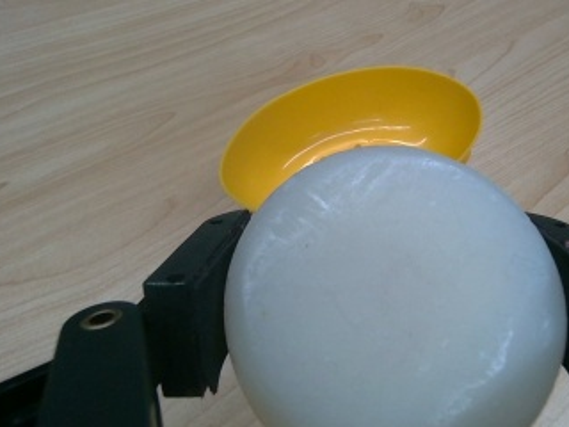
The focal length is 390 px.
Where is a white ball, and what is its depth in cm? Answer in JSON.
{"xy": [397, 306], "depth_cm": 6.8}
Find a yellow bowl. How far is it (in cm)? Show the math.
Position in the image: (383, 105)
Opposite edges: (223, 158), (478, 100)
Apparent size = √((478 − 223)² + (158 − 100)²) = 262 px
Physical size ≈ 12.4 cm
Depth = focal length × physical size ÷ apparent size = 390 × 12.4 ÷ 262 = 18.5 cm
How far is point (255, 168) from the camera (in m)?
0.184
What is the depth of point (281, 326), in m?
0.068
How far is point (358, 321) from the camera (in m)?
0.067
